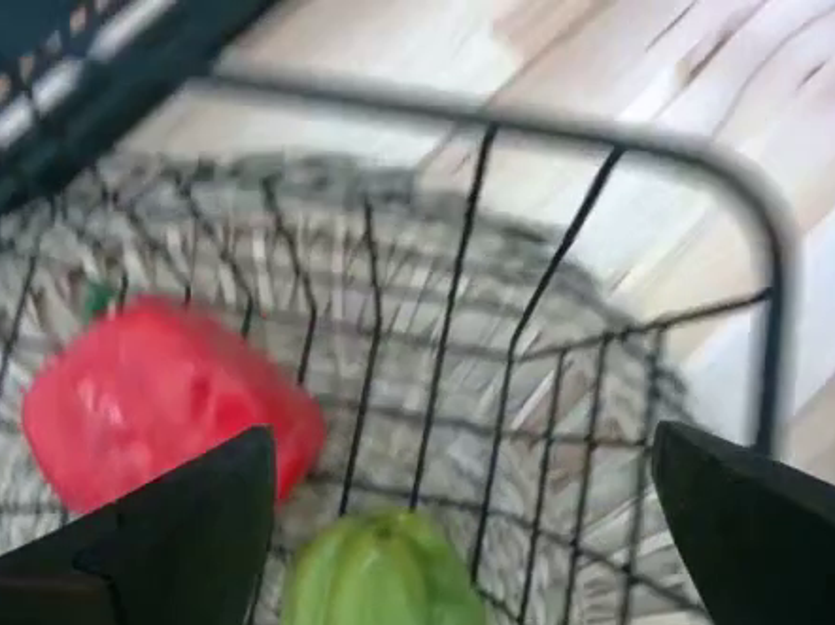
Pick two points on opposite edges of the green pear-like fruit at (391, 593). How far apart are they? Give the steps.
Actual size ≈ 5.6 cm
Edges: (284, 593), (477, 593)
Size in the image = 477 - 284 = 193 px
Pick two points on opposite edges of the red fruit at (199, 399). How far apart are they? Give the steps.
Actual size ≈ 8.3 cm
Edges: (20, 408), (309, 394)
Size in the image = √((309 - 20)² + (408 - 394)²) = 289 px
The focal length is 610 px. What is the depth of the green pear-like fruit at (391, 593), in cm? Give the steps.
Distance = focal length × actual size / size in the image = 610 × 5.6 / 193 = 17.7 cm
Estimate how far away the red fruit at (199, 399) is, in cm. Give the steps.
Distance = focal length × actual size / size in the image = 610 × 8.3 / 289 = 17.5 cm
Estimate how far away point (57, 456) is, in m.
0.169
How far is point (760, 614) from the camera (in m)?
0.079
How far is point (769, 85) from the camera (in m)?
0.255
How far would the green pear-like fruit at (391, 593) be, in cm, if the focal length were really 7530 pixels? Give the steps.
Distance = focal length × actual size / size in the image = 7530 × 5.6 / 193 = 218.5 cm
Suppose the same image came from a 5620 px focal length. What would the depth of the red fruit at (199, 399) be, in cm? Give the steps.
Distance = focal length × actual size / size in the image = 5620 × 8.3 / 289 = 161.4 cm
